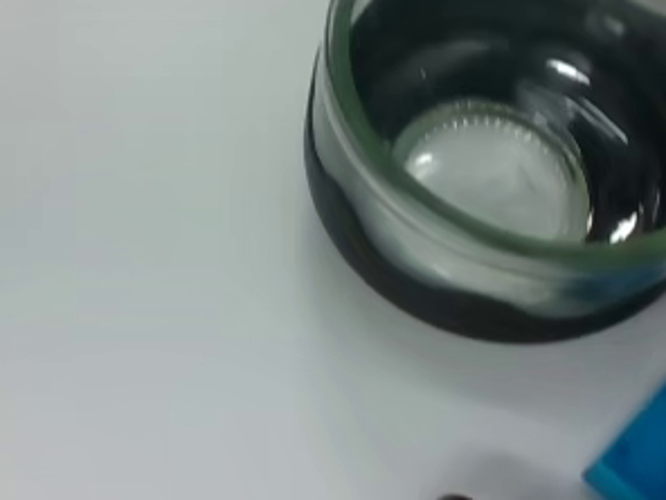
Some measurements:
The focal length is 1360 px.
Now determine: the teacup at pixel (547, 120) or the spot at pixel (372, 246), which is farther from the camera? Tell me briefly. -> The teacup at pixel (547, 120) sits farther back.
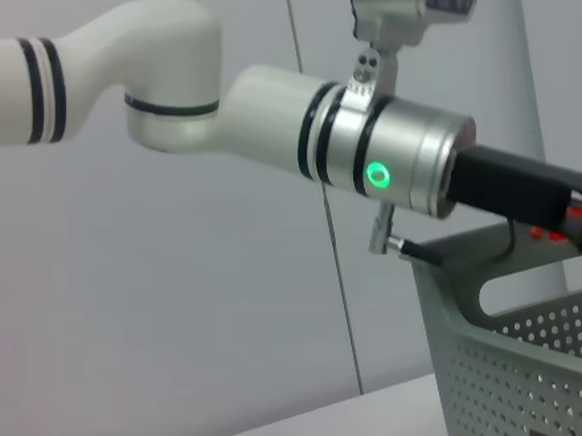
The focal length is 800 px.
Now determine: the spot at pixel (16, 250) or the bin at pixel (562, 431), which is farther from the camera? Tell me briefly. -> The spot at pixel (16, 250) sits farther back.
